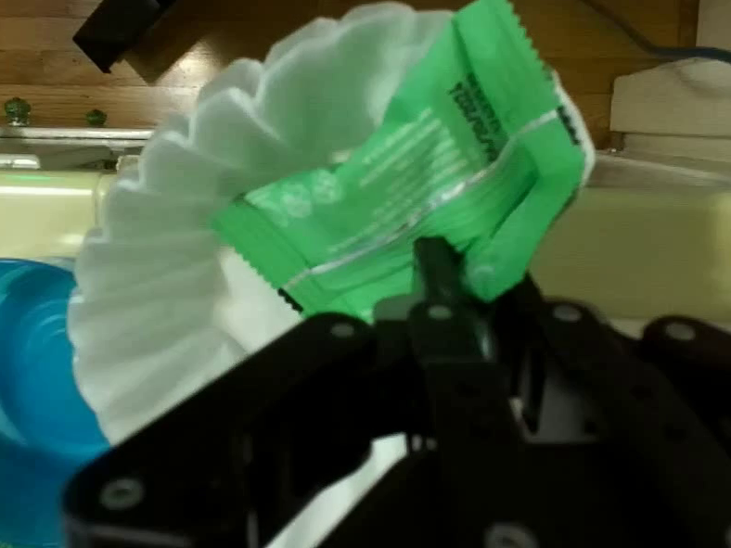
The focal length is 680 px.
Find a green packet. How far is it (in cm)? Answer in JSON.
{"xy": [469, 166], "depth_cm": 15.8}
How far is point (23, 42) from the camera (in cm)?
119.2
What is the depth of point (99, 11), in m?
1.070
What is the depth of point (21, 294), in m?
0.301
